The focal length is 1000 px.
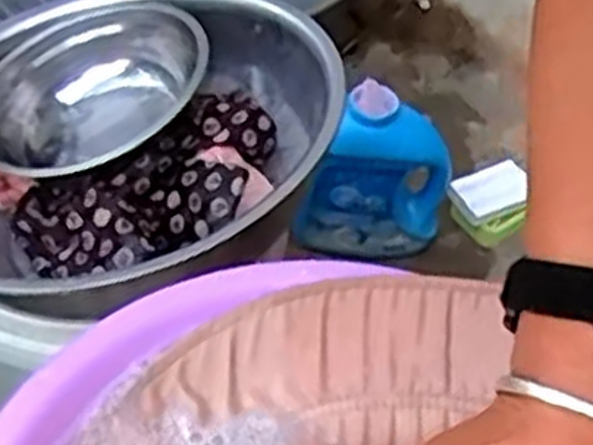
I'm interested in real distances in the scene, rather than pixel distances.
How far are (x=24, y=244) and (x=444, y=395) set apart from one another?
0.413 metres

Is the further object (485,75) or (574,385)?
(485,75)

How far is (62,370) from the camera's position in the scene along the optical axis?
0.488 metres

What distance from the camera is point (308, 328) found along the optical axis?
532 mm

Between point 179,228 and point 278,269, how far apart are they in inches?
9.37

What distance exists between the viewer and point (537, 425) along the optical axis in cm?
38.1

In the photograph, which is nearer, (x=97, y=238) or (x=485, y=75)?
(x=97, y=238)

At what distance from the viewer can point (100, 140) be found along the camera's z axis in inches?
34.87

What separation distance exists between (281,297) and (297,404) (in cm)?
5.7

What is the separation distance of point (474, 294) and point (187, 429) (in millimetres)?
164

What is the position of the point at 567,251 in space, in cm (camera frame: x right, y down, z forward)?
(10.6, 1.2, 38.7)

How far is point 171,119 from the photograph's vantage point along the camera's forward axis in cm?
77.7

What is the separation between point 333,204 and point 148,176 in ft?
1.398

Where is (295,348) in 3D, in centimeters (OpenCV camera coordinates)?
(0.0, 6.7, 53.0)

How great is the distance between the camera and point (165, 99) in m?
0.861

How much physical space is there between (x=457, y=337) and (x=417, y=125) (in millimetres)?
651

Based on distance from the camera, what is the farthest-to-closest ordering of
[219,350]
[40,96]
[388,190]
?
[388,190]
[40,96]
[219,350]

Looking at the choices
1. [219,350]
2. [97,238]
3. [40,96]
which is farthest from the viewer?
[40,96]

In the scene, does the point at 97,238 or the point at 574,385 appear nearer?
the point at 574,385

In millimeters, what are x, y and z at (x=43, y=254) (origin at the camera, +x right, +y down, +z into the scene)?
(-195, 25, 779)

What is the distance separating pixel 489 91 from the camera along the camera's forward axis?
1.439m

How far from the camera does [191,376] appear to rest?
52.3 cm

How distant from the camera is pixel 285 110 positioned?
0.863m
